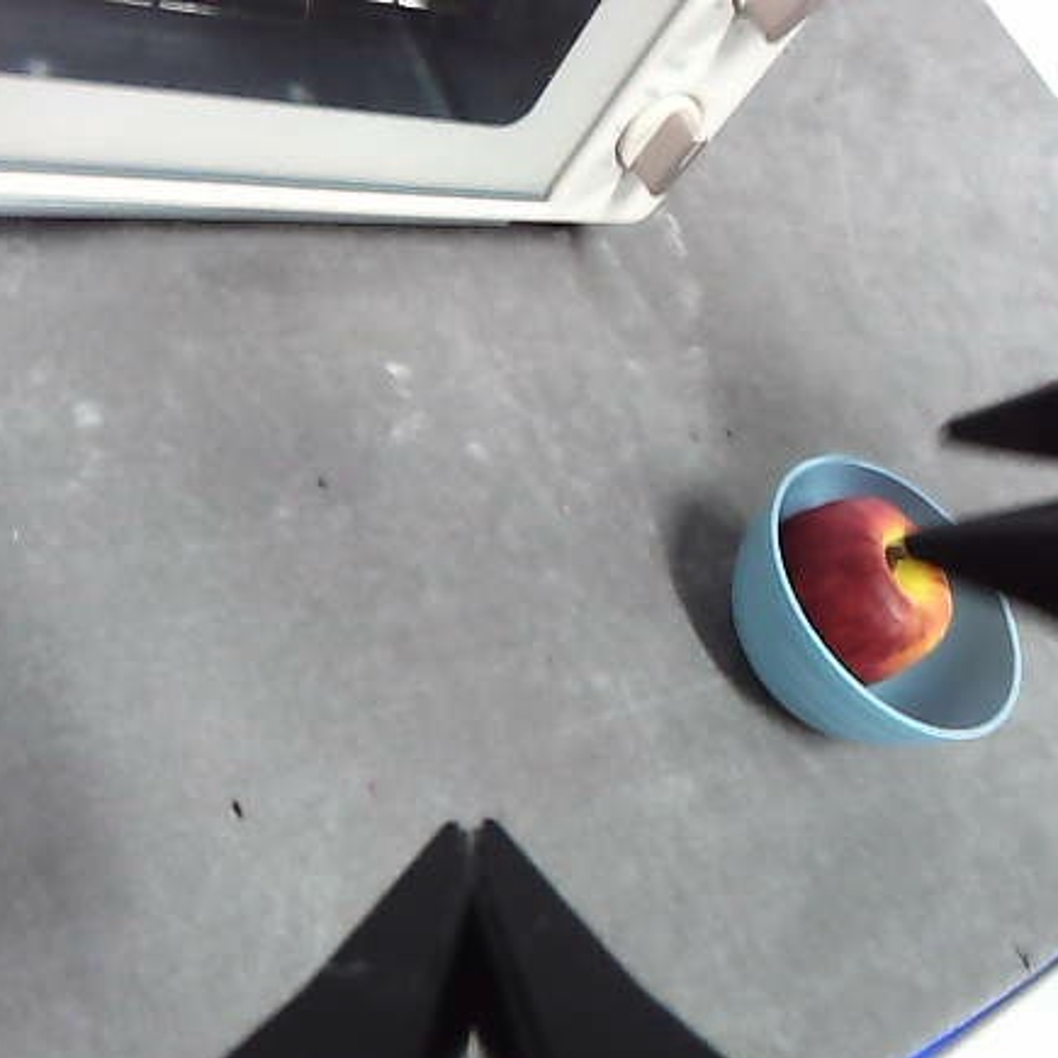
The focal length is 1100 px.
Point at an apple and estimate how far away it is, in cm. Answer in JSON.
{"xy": [879, 606], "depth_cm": 41.3}
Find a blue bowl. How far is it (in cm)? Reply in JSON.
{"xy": [954, 694], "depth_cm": 44.7}
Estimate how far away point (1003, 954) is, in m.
0.441
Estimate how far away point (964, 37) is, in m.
0.964
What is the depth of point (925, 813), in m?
0.461
